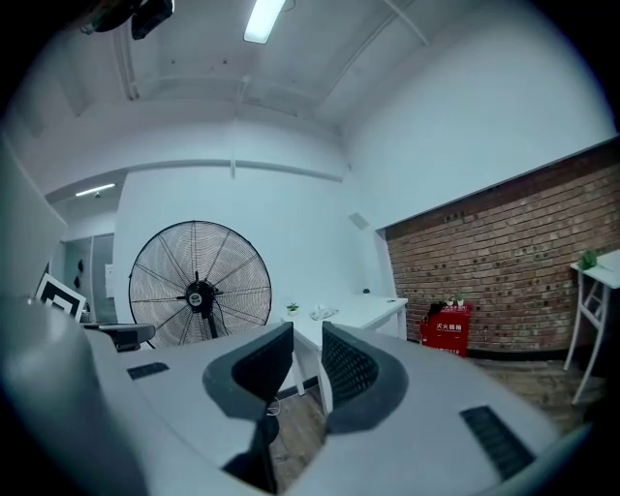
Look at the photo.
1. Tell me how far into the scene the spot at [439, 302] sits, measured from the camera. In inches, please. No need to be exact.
42
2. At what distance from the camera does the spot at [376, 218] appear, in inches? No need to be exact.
58
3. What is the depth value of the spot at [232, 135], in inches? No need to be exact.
41
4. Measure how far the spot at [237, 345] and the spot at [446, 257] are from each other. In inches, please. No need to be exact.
61
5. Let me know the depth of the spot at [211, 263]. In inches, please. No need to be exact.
26
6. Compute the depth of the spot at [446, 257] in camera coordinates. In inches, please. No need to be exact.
40
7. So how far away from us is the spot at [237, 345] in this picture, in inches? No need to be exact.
3
